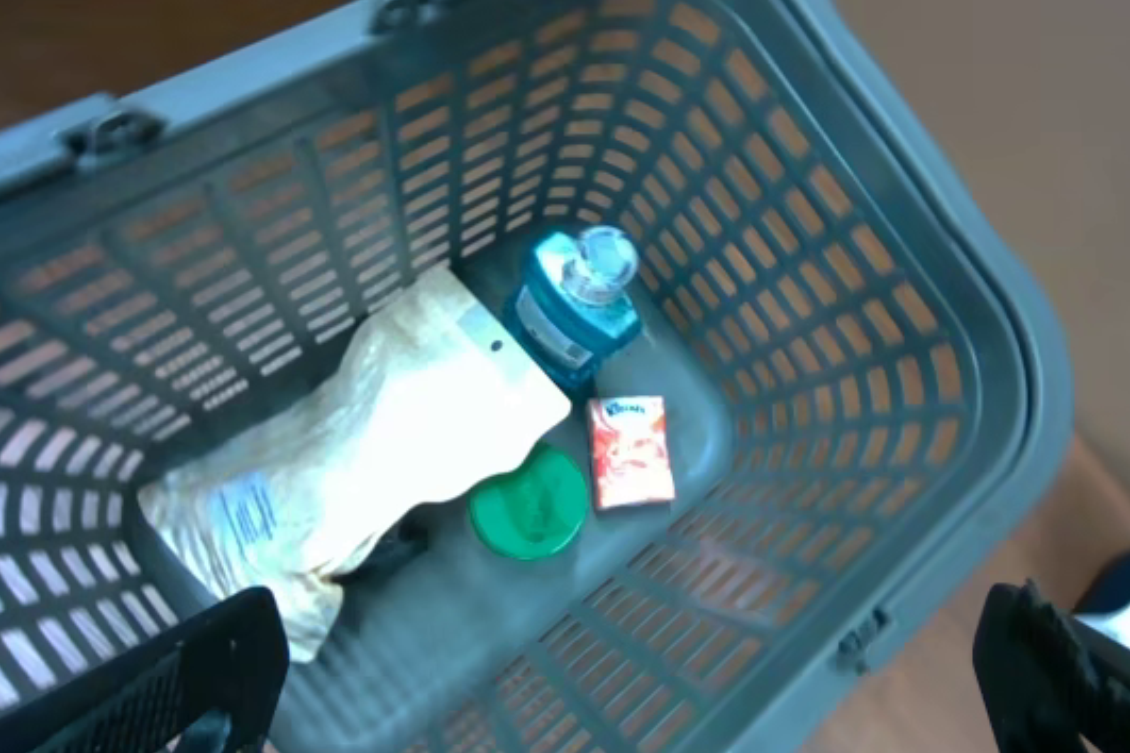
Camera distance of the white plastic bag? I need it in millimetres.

378 mm.

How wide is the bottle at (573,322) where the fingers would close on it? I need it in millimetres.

72 mm.

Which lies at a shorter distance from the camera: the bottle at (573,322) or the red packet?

The bottle.

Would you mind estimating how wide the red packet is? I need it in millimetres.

52 mm.

